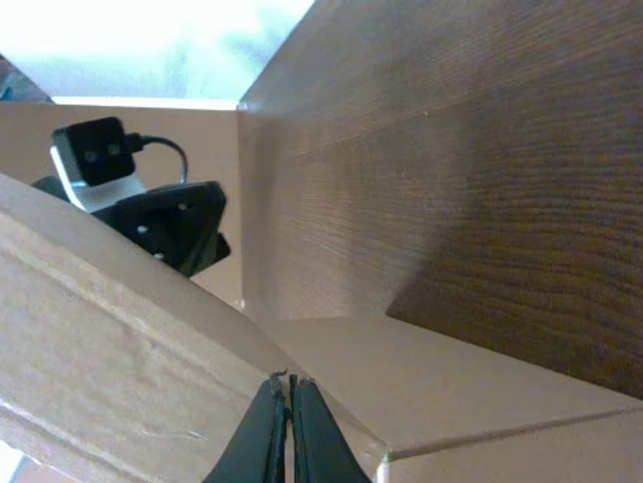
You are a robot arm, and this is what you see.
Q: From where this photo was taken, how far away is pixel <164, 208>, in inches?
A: 10.8
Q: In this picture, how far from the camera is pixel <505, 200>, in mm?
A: 211
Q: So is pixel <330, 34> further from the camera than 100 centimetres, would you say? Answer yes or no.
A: no
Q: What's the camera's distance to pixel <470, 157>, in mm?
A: 232
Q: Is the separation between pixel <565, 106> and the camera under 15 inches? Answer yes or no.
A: yes
